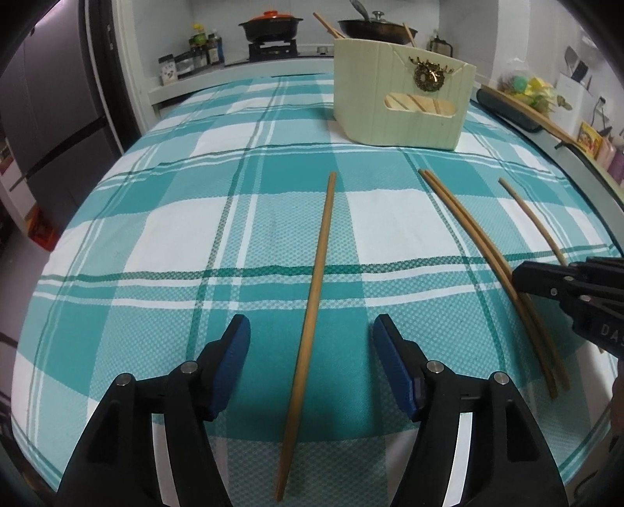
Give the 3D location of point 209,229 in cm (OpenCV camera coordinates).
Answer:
(-7.5, -2.1, 16.8)

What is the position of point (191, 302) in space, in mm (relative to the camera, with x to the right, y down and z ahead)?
(-71, 26, 131)

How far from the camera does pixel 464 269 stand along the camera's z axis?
13.9cm

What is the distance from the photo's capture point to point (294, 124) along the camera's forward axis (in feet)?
0.950

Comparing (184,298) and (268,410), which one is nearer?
(268,410)

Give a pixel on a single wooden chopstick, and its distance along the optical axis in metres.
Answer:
[315,282], 0.137 metres

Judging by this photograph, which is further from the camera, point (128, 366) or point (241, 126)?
point (241, 126)

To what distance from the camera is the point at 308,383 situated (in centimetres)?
10.3

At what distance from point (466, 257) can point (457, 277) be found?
0.022 metres

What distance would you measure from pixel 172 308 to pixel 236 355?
0.063 meters

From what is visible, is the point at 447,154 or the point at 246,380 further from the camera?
the point at 447,154

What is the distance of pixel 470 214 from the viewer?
17.4 cm

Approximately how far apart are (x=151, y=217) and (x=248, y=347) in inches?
6.18

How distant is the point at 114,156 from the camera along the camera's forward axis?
598 millimetres

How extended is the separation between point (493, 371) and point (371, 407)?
2.96 inches

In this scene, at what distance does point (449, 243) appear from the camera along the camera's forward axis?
0.498 feet

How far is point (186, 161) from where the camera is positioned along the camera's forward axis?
24.2 centimetres

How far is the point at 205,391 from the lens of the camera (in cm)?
6.5
